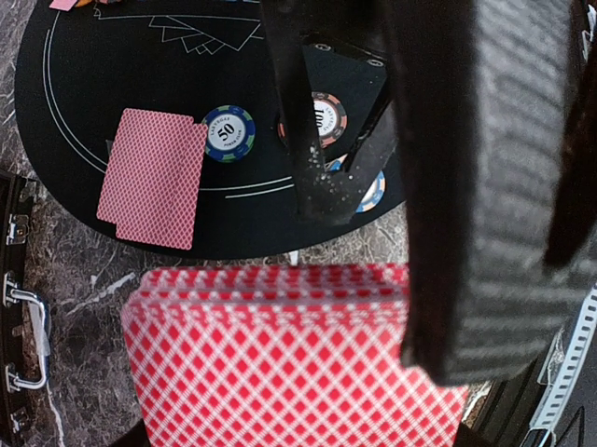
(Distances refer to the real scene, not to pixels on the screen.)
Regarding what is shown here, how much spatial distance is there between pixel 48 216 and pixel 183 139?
149 mm

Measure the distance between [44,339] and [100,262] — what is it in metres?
0.101

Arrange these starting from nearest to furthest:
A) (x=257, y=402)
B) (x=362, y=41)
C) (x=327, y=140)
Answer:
(x=257, y=402) → (x=362, y=41) → (x=327, y=140)

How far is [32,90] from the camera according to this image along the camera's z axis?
226 millimetres

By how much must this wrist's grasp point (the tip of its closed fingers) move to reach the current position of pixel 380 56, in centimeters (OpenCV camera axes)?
(2.7, -11.0, 0.1)

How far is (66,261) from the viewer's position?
0.744 ft

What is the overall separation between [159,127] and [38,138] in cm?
14.0

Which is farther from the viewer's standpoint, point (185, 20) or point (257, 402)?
point (185, 20)

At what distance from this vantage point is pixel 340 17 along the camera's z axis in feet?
0.284

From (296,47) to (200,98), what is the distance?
0.527 ft

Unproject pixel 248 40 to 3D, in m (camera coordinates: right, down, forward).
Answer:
(-0.033, -0.147, 0.225)

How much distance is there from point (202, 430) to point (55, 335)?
27.3 centimetres

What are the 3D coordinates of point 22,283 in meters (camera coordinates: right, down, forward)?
(-0.254, 0.056, 0.227)

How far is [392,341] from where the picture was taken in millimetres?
46

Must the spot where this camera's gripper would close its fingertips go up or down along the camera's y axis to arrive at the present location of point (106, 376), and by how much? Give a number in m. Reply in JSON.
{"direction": "down", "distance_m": 0.079}

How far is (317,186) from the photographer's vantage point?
9.6cm

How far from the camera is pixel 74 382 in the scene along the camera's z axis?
226 millimetres

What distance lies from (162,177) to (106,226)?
6.6cm

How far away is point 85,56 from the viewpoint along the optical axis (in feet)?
0.742

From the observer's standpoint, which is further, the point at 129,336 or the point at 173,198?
the point at 173,198

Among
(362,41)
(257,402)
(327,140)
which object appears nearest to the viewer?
(257,402)

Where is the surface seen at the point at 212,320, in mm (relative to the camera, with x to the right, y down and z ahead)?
(-12, 15, 48)

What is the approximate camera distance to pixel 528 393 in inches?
8.68

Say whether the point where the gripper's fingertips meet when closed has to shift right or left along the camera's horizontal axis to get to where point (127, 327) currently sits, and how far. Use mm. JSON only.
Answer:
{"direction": "left", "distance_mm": 32}

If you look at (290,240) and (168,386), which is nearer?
(168,386)

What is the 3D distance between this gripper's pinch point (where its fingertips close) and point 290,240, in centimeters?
13.8

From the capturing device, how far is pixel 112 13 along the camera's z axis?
22.6 cm
